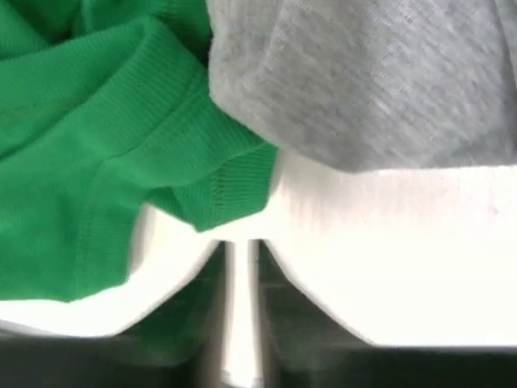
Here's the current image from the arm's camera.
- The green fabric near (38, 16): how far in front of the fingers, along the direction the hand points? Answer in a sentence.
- Only counting the approach direction, the green fabric near (38, 16) is forward of the fingertip plane by 7.4cm.
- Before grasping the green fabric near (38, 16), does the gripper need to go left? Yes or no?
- yes
